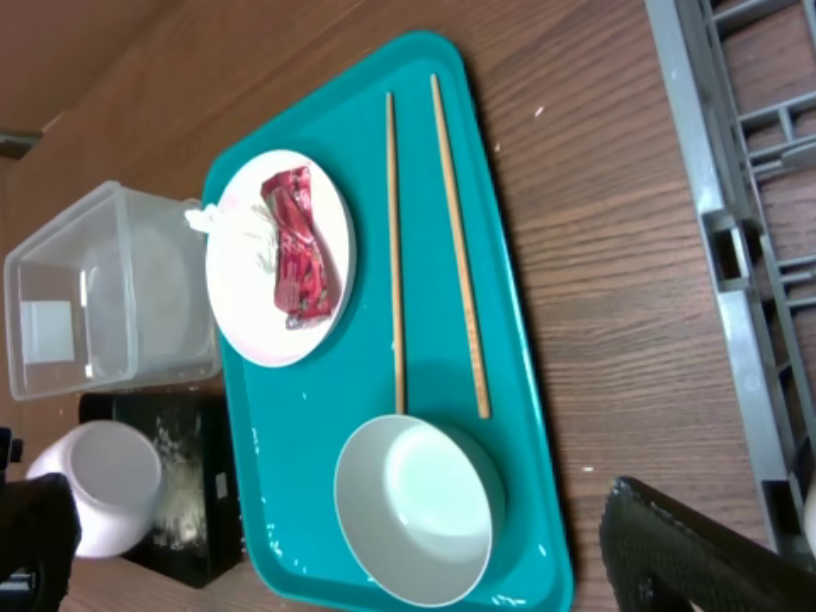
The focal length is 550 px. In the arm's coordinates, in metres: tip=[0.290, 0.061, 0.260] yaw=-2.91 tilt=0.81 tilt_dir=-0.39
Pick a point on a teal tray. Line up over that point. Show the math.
Teal tray: at (301, 405)
Spot straight below the gripper: (659, 371)
Gap right in the image ≈ -0.274 m
Gap up in the image ≈ -0.050 m
Image right, in the arm's axes = (cos(yaw), sin(yaw)) = (cos(-2.91), sin(-2.91)) = (-0.973, -0.230)
Image up, in the arm's axes = (-sin(yaw), cos(yaw)) = (0.230, -0.973)
Move = gap right · image right + gap up · image up = -0.274 · (-0.973, -0.230) + (-0.050) · (0.230, -0.973) = (0.255, 0.112) m
New position = tip + move = (0.290, 0.061) + (0.255, 0.112) = (0.545, 0.173) m
Length of the move = √(0.255² + 0.112²) = 0.279 m
Lined up to begin with (within 0.02 m)? 0.279 ≥ 0.02, so no
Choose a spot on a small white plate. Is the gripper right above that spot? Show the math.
Small white plate: at (271, 345)
Spot straight below the gripper: (659, 371)
Gap right in the image ≈ -0.304 m
Gap up in the image ≈ 0.001 m
Image right, in the arm's axes = (cos(yaw), sin(yaw)) = (cos(-2.91), sin(-2.91)) = (-0.973, -0.230)
Image up, in the arm's axes = (-sin(yaw), cos(yaw)) = (0.230, -0.973)
Move = gap right · image right + gap up · image up = -0.304 · (-0.973, -0.230) + 0.001 · (0.230, -0.973) = (0.296, 0.069) m
New position = tip + move = (0.290, 0.061) + (0.296, 0.069) = (0.586, 0.130) m
Length of the move = √(0.296² + 0.069²) = 0.304 m
Lined up (within 0.02 m)? 0.304 ≥ 0.02, so no
